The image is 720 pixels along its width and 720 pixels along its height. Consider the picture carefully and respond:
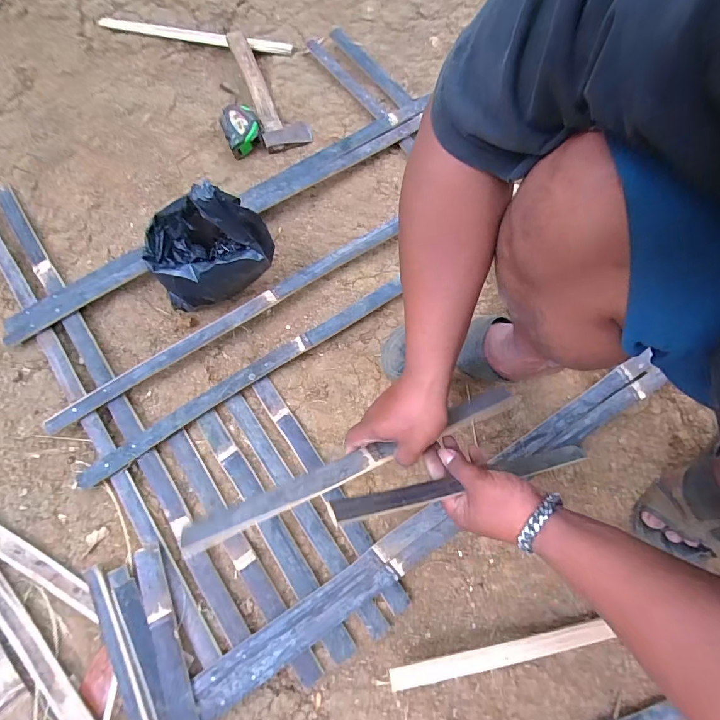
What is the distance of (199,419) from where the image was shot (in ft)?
1.920

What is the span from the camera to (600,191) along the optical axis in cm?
20.4

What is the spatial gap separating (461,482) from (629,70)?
35.3cm

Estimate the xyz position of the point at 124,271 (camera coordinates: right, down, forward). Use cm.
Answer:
(-37.6, -14.1, 62.8)

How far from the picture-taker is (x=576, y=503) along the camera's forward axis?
1.916ft

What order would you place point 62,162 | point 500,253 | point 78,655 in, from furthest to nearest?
point 62,162 → point 78,655 → point 500,253

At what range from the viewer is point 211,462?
0.579 m

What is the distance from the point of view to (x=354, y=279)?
660 millimetres

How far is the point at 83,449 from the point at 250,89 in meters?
0.716

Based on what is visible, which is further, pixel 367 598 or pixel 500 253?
pixel 367 598

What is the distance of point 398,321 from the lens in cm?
64.9

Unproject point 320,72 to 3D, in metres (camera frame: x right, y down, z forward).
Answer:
(-0.079, -0.570, 0.780)

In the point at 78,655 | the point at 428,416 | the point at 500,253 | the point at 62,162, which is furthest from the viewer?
the point at 62,162

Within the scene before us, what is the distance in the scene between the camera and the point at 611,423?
0.610 metres

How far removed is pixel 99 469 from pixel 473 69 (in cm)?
63.0

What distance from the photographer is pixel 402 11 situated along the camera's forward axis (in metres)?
0.814

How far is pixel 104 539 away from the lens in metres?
0.549

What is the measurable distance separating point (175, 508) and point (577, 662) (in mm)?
577

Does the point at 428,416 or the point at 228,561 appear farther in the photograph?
the point at 228,561

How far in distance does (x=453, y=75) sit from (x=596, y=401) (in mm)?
506

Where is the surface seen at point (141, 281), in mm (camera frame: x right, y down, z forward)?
(-367, -133, 661)

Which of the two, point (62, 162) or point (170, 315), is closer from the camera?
point (170, 315)

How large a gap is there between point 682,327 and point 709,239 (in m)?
0.068
